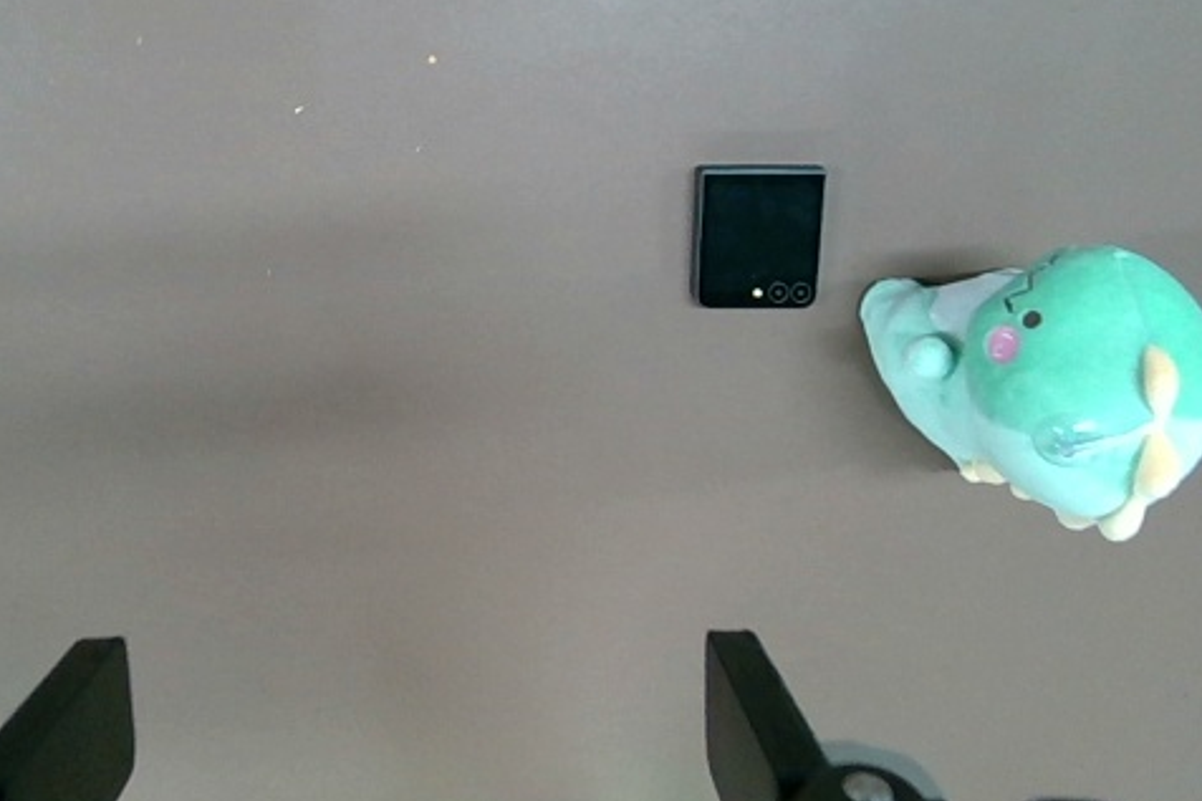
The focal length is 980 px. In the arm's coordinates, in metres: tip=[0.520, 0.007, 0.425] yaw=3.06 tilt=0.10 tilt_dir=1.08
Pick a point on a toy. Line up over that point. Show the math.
Toy: pixel (1046, 385)
Spot straight below the gripper: (485, 251)
Error right in the image ≈ 0.251 m
Error up in the image ≈ -0.037 m
Image right, in the arm's axes = (cos(yaw), sin(yaw)) = (cos(3.06), sin(3.06)) = (-0.997, 0.082)
Image up, in the arm's axes = (-sin(yaw), cos(yaw)) = (-0.082, -0.997)
Move = error right * image right + error up * image up = 0.251 * (-0.997, 0.082) + (-0.037) * (-0.082, -0.997) = (-0.247, 0.057) m
Target = tip + move = (0.520, 0.007) + (-0.247, 0.057) = (0.273, 0.064) m
Distance to move = sqrt((-0.247)^2 + 0.057^2) = 0.253 m
Lined up already (within 0.02 m)? 0.253 >= 0.02, so no
